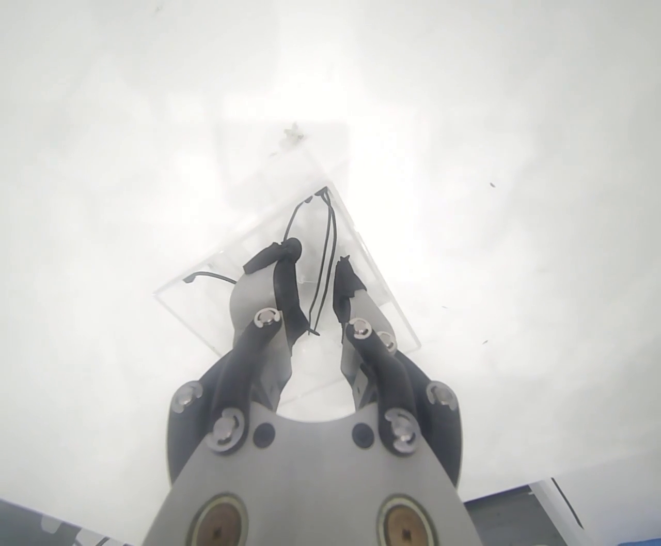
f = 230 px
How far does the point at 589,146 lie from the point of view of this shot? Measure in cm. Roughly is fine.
Around 12cm.

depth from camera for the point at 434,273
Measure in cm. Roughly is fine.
The camera is 15cm from the point at 434,273.

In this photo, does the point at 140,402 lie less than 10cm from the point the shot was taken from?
No.

